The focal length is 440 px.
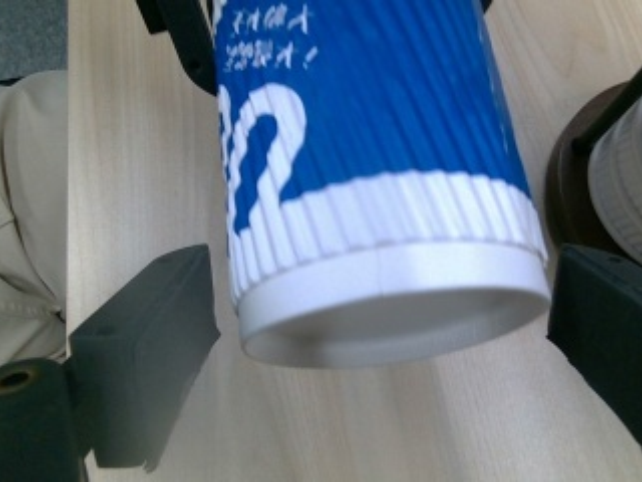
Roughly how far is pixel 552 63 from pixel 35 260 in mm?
323

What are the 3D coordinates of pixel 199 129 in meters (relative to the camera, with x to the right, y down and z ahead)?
(-0.056, -0.052, 0.205)

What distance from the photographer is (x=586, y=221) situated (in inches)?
6.48

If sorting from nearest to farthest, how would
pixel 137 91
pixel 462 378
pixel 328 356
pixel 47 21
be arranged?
pixel 328 356 → pixel 462 378 → pixel 137 91 → pixel 47 21

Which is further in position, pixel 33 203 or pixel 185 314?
pixel 33 203

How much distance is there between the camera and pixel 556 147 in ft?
0.593

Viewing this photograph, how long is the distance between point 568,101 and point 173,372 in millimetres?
197

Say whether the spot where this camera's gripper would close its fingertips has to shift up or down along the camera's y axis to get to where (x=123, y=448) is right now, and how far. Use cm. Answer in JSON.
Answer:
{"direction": "down", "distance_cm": 3.3}

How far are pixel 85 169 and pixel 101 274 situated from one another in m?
0.051

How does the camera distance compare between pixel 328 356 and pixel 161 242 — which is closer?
pixel 328 356

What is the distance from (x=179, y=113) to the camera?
0.208m

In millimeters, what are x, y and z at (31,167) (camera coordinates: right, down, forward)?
(-183, -47, 284)

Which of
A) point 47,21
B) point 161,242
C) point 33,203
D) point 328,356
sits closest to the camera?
point 328,356

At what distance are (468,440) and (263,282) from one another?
0.452 feet

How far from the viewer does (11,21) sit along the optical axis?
1.029 meters

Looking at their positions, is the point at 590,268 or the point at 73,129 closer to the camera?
the point at 590,268

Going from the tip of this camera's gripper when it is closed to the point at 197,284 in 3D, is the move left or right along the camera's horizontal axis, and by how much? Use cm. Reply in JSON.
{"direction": "left", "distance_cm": 4.4}

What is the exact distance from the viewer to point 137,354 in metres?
0.078

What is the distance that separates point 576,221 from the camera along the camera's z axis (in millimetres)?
165

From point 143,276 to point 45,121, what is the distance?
25.0 cm

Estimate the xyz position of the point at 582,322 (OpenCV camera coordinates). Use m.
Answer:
(0.061, 0.019, 0.097)

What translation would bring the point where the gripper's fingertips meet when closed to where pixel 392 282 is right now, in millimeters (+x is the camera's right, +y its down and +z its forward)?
(-6, -2, -63)

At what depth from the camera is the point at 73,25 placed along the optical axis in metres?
0.229

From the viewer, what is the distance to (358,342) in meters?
0.092

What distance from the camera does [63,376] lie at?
0.074m

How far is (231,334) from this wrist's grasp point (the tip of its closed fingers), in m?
0.088

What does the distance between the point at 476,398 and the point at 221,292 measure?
0.109 meters
